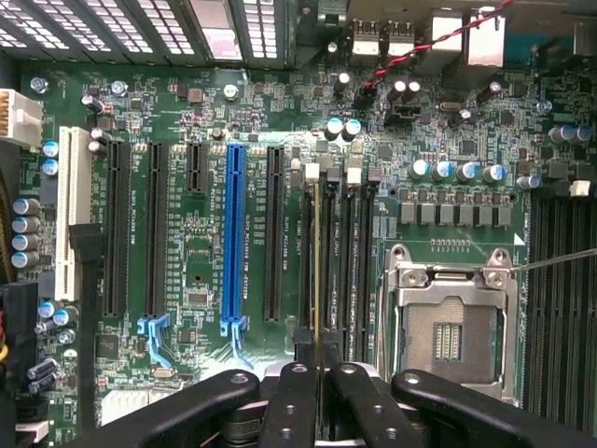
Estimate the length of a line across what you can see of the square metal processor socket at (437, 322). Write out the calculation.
True size: about 7.1 cm
Endpoints: (386, 322), (514, 324)
Apparent size = sqrt((514 - 386)^2 + (324 - 322)^2) = 128 px
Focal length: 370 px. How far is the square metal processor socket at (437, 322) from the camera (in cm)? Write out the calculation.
Distance from the camera = focal length * true size / apparent size = 370 * 7.1 / 128 = 20.5 cm
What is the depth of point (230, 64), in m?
0.193
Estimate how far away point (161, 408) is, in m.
0.086
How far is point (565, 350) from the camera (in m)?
0.200
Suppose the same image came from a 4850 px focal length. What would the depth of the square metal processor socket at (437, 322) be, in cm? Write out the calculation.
Distance from the camera = focal length * true size / apparent size = 4850 * 7.1 / 128 = 269.0 cm
